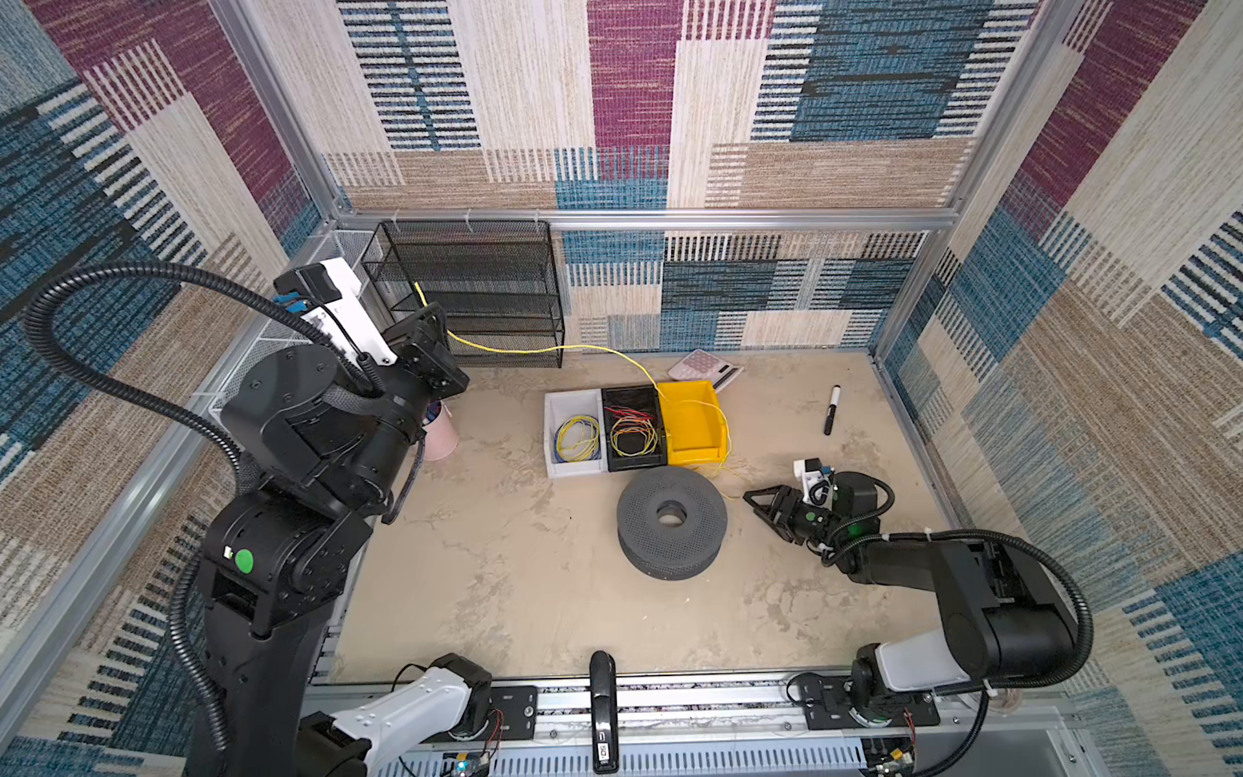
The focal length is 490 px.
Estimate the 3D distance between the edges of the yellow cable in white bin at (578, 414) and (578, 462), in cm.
12.1
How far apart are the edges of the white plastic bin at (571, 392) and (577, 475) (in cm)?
18.9
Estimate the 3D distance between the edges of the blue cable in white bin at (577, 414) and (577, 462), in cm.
12.1
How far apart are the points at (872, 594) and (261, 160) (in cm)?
124.6
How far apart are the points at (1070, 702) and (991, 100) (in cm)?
98.5
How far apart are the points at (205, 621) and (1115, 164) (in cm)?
110.3
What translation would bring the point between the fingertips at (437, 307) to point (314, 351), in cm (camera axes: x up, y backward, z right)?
-6.2, 17.5, -1.1
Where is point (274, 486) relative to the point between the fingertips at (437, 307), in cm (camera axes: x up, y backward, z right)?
-15.5, 13.5, -6.5
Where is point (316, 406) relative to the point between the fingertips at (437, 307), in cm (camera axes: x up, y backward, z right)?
-9.7, 19.5, 0.3
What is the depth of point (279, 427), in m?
0.287
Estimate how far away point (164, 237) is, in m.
0.607
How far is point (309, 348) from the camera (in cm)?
31.7
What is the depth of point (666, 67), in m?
0.784
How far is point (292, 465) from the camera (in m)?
0.302
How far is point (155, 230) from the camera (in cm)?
59.4
